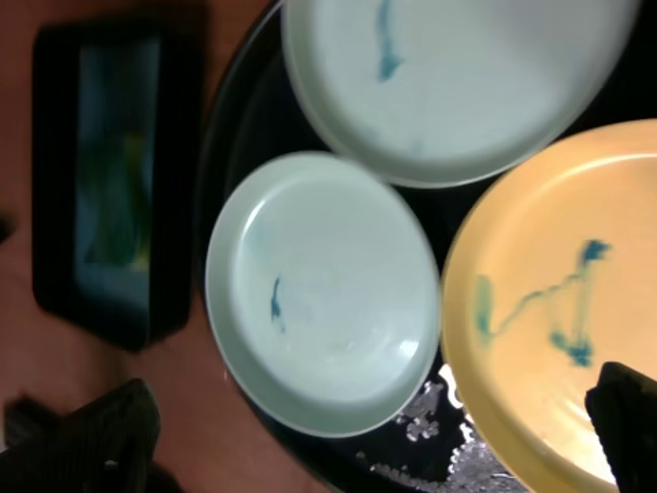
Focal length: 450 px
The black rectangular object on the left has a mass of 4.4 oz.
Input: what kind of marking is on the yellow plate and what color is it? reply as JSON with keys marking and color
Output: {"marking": "smeared lines and blotches", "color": "blue-green"}
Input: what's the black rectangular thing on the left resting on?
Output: the reddish-brown surface
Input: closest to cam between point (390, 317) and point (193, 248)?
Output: point (390, 317)
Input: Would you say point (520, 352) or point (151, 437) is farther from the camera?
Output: point (520, 352)
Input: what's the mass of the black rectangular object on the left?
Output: 4.4 oz
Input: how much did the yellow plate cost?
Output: can't tell from the photo
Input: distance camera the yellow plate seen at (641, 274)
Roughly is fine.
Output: roughly 20 cm
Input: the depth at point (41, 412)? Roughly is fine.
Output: roughly 55 cm
